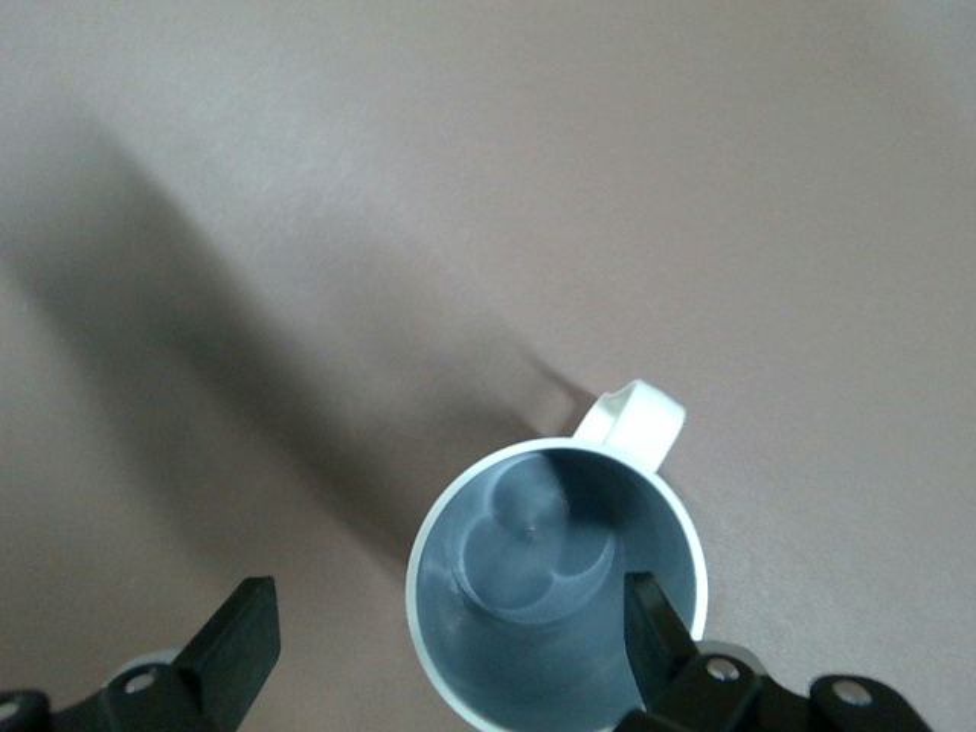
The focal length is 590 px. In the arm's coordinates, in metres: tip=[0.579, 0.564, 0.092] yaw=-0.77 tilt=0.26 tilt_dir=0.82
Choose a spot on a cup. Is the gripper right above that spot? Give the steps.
Cup: pixel (526, 545)
Where the gripper would land: (465, 542)
Error right in the image ≈ 0.025 m
Error up in the image ≈ -0.001 m
Image right, in the arm's axes = (cos(yaw), sin(yaw)) = (cos(-0.77), sin(-0.77)) = (0.718, -0.696)
Image up, in the arm's axes = (-sin(yaw), cos(yaw)) = (0.696, 0.718)
Move = error right × image right + error up × image up = 0.025 × (0.718, -0.696) + (-0.001) × (0.696, 0.718) = (0.017, -0.018) m
Target = tip + move = (0.579, 0.564) + (0.017, -0.018) = (0.596, 0.546) m
Distance to move = √(0.017² + (-0.018)²) = 0.025 m
Lined up (within 0.02 m)? 0.025 ≥ 0.02, so no
